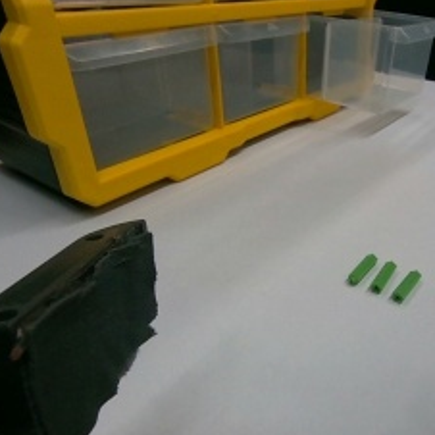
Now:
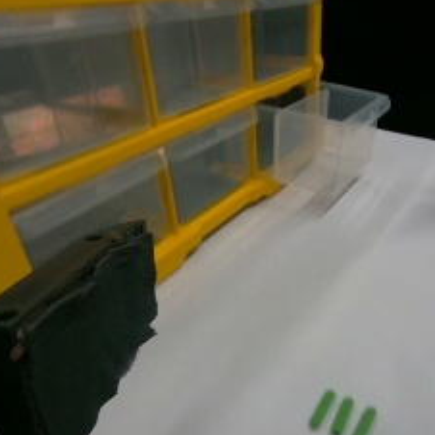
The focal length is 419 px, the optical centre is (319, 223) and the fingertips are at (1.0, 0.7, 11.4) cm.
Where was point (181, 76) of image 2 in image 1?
out of view
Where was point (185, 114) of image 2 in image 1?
[238, 1]
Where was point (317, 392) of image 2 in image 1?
[355, 259]
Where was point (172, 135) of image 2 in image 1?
[223, 17]
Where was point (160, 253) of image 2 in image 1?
[203, 140]
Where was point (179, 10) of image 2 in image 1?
out of view
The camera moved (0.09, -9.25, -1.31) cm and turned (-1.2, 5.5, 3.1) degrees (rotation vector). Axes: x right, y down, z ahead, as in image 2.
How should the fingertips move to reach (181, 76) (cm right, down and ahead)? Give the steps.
In image 1: out of view, so can't triangulate
Depth by eye ≈ 32.4 cm
Right of the camera = (x - centre x) · depth / focal length = (181 - 319) · 32.4 / 419 = -10.7 cm
Down from the camera = (y - centre y) · depth / focal length = (76 - 223) · 32.4 / 419 = -11.4 cm
Offset = (right, down, depth) - fingertips = (-10.7, -11.4, 32.4) - (1.0, 0.7, 11.4) = (-11.7, -12.1, 21.0) cm
Between the fingers? no
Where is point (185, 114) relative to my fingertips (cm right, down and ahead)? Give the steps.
In image 1: (238, 1)
Lens distortion: small
Corrected for the turn = (238, 1) rotated by (1.2, -5.5, -3.1) degrees = (181, -10)
Parallax in y = -10 - 114 = -124 px
Pixels from centre = -10 - 223 = -233 px
Depth = (focal length · move down - pixels from centre · move ahead) / parallax = (419 · (-9.25) - (-233) · (-1.31)) / (-124) = (-3875.75 - 305.23) / (-124) = -4180.98 / (-124) = 33.7 cm
Right of the camera = (x - centre x) · depth / focal length = (185 - 319) · 33.7 / 419 = -10.8 cm
Down from the camera = (y - centre y) · depth / focal length = (114 - 223) · 33.7 / 419 = -8.8 cm
Offset = (right, down, depth) - fingertips = (-10.8, -8.8, 33.7) - (1.0, 0.7, 11.4) = (-11.8, -9.5, 22.3) cm
Between the fingers? no
